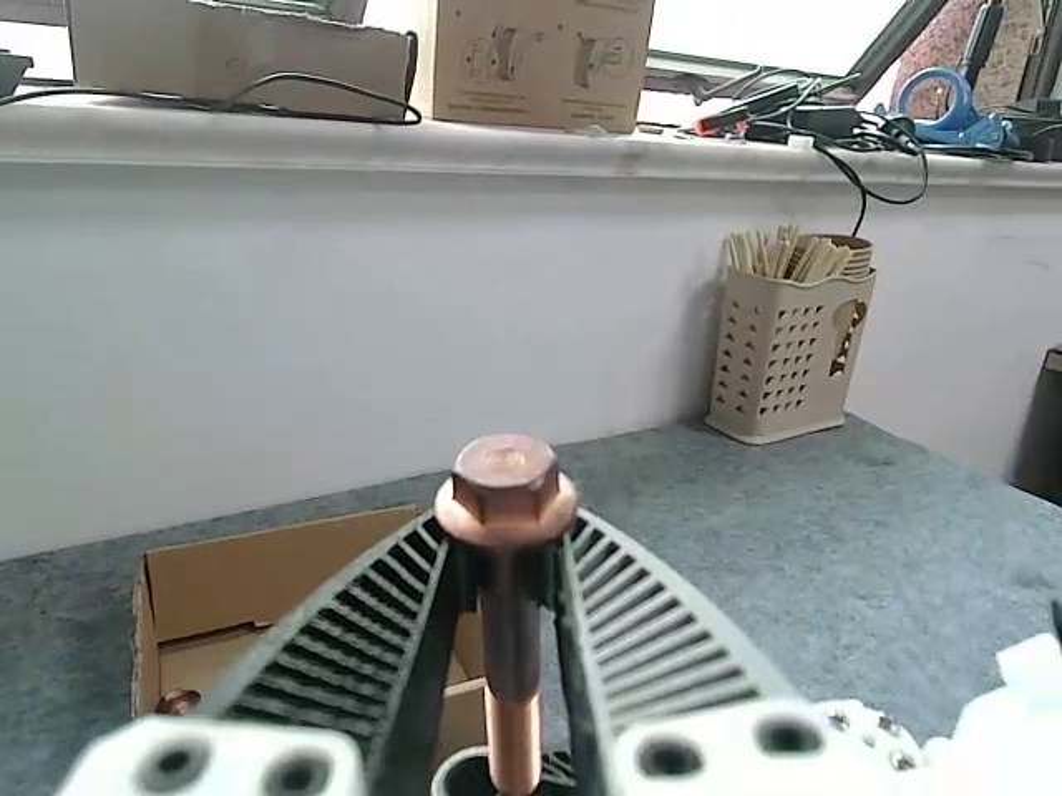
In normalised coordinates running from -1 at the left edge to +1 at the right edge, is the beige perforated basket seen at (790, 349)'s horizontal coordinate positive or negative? positive
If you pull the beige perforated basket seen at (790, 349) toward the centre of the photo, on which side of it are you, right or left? left
